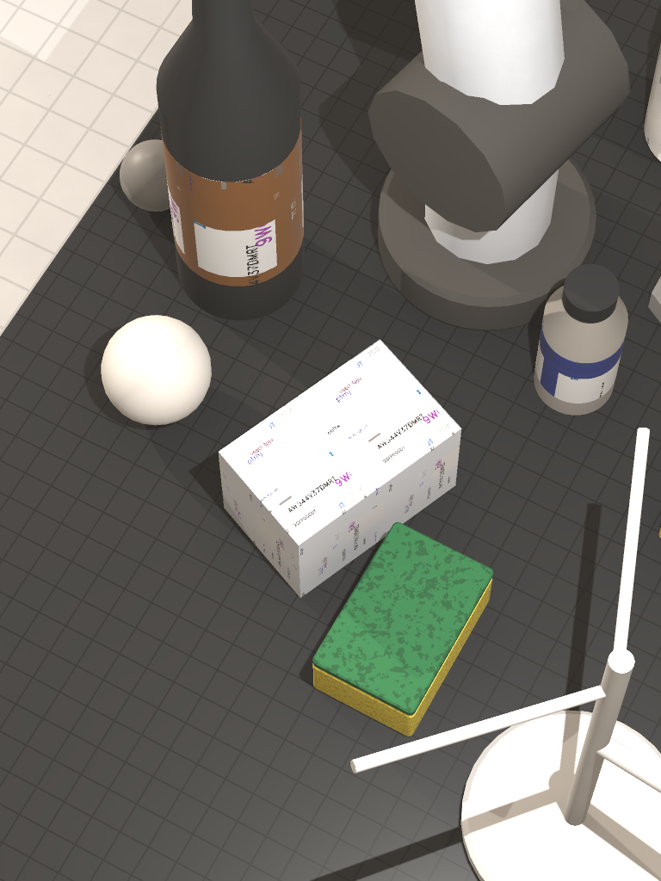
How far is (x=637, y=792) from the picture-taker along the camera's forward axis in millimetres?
1229

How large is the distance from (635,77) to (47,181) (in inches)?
37.35

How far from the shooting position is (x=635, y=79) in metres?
1.450

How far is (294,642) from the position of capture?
1.283 m

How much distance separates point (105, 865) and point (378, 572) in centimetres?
21.3

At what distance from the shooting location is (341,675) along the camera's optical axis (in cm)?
123.1

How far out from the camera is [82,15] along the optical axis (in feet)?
7.759

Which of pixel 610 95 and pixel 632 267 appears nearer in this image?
pixel 610 95

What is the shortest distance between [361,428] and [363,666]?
12.9cm

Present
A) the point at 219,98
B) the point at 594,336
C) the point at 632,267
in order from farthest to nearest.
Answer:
the point at 632,267 > the point at 594,336 > the point at 219,98

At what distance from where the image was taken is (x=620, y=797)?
48.34 inches

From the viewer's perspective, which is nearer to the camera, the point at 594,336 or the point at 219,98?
the point at 219,98

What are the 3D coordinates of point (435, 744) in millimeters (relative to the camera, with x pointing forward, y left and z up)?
(1019, -46, -134)

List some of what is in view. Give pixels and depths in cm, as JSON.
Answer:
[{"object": "ball", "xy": [156, 370], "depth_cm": 129.2}, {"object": "box", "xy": [340, 467], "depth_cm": 124.8}]

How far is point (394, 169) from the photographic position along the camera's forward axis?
50.86 inches

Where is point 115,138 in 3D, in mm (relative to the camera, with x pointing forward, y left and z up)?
(2298, 213, 300)

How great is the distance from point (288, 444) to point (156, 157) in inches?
8.76

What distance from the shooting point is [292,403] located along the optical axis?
1.266m
